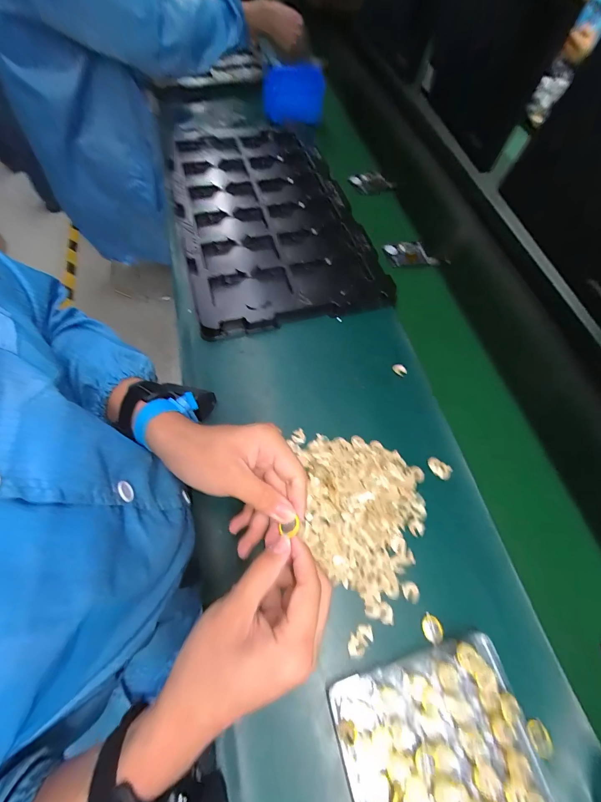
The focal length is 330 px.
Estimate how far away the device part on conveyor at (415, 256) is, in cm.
61.2
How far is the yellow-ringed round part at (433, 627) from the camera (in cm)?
35.3
